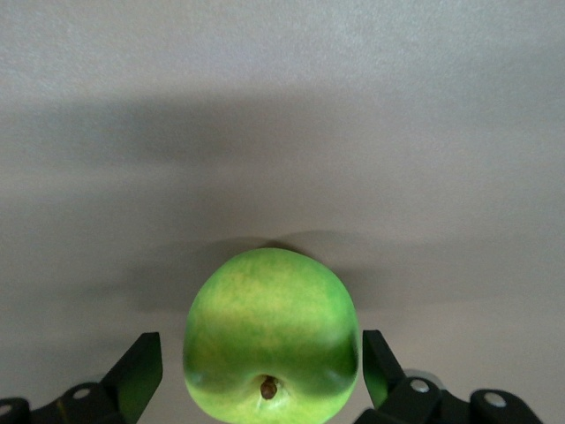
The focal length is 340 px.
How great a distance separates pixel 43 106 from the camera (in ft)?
0.518

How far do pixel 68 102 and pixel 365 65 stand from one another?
0.137 meters

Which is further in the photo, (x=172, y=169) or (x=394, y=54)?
(x=172, y=169)

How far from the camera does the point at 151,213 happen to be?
177 millimetres

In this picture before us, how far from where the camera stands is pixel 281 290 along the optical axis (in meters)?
0.136

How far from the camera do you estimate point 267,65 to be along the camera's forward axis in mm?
149

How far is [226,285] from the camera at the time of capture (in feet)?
0.464

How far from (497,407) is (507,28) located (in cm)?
14.3

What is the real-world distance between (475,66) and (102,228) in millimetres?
196

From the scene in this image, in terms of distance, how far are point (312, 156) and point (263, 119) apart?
2.9 cm

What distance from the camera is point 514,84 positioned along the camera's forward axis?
14.9 centimetres

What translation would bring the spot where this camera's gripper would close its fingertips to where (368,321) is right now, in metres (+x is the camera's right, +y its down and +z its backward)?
(0.060, 0.003, -0.036)

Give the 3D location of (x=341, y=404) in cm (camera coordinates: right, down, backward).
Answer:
(2.4, 7.9, -14.1)

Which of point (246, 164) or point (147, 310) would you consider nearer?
point (246, 164)

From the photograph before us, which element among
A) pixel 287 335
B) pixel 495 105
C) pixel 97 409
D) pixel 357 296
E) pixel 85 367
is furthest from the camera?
pixel 85 367

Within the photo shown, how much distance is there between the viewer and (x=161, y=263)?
0.189 m

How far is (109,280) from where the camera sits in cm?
19.4

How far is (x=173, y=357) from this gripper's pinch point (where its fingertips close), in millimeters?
84

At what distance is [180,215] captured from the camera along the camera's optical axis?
0.177m

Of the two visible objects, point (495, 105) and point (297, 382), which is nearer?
point (297, 382)

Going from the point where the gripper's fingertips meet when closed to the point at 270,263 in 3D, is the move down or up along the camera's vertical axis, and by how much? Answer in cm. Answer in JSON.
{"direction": "up", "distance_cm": 3.8}

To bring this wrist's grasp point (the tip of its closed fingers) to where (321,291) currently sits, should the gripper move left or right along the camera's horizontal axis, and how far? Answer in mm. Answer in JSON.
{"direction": "right", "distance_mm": 26}

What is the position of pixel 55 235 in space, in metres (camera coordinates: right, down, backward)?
(-0.124, 0.012, -0.184)

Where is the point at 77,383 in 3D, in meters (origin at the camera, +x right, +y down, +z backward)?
(-0.139, 0.114, -0.226)

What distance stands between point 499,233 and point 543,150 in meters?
0.045

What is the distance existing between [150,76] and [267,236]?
9.4 cm

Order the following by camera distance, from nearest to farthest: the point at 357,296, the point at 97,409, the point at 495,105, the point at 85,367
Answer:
the point at 97,409
the point at 495,105
the point at 357,296
the point at 85,367
